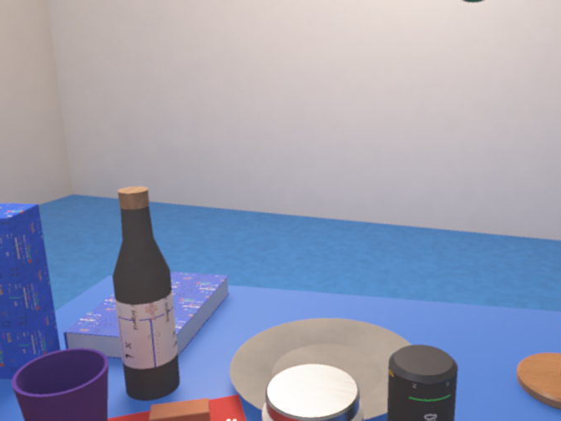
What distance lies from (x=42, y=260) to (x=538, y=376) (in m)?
0.59

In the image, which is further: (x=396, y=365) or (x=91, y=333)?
(x=91, y=333)

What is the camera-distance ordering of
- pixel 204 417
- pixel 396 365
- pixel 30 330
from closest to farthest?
1. pixel 396 365
2. pixel 204 417
3. pixel 30 330

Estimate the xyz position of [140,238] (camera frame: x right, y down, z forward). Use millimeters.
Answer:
(-144, 29, 579)

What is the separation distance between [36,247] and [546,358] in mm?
618

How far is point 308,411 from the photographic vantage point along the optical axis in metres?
0.41

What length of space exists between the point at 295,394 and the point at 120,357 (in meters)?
0.34

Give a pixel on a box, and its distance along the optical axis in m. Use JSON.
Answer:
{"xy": [4, 286], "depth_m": 0.635}

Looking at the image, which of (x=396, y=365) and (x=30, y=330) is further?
(x=30, y=330)

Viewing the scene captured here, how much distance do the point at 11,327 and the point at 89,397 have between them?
225 mm

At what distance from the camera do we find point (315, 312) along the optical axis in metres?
0.80

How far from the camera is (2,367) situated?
0.67 metres

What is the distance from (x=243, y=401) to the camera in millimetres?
603

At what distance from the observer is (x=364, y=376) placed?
0.63 metres

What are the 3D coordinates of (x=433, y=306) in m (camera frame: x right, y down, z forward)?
(0.229, 0.144, 0.805)

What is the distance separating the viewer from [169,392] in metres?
0.62

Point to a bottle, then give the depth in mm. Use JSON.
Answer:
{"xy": [144, 304], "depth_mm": 583}

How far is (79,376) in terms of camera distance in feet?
1.75

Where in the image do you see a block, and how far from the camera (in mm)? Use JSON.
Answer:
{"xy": [181, 411], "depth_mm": 559}

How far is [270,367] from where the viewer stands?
65.4 centimetres
